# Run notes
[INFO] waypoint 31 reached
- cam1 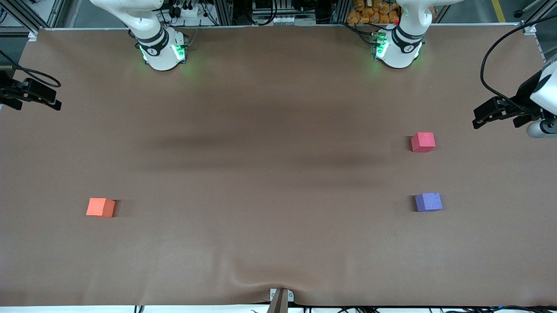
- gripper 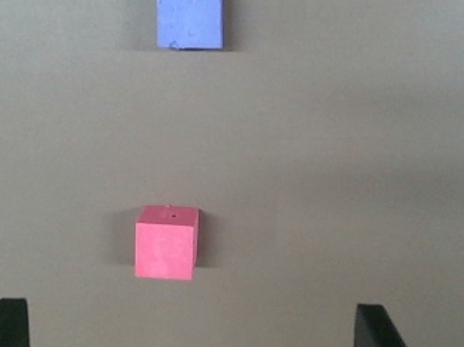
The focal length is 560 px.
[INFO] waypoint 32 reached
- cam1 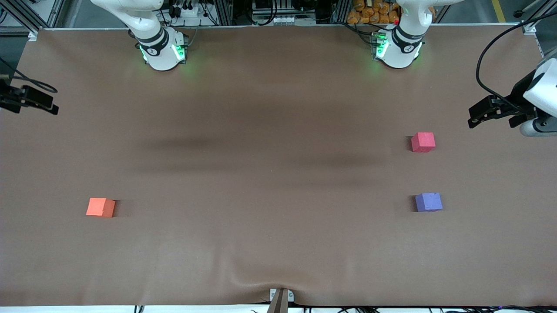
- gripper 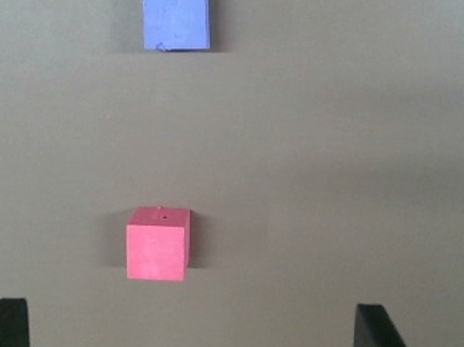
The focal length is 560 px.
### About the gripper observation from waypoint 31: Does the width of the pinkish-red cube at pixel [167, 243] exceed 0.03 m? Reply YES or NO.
YES

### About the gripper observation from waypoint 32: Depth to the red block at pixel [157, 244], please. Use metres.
0.569 m

